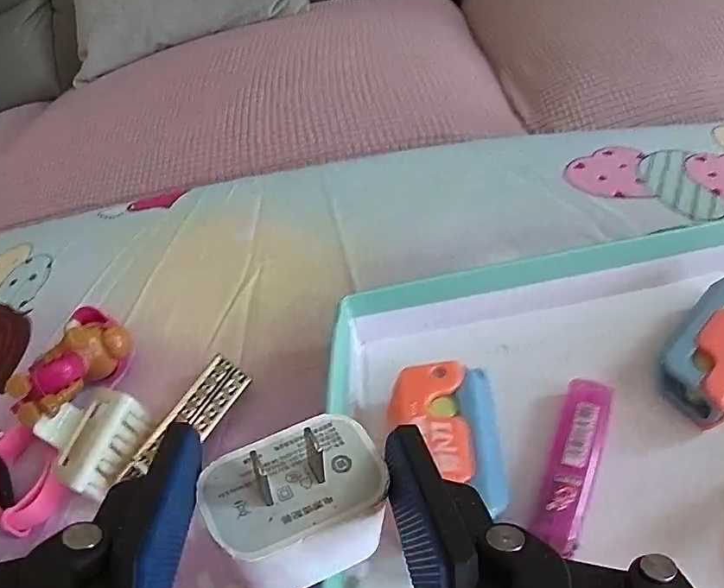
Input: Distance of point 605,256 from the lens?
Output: 22.5cm.
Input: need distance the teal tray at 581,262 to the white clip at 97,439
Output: 23.1cm.
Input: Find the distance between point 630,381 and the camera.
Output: 20.4cm.
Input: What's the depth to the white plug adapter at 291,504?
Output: 10.3cm.
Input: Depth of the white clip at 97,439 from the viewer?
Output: 20.9cm.
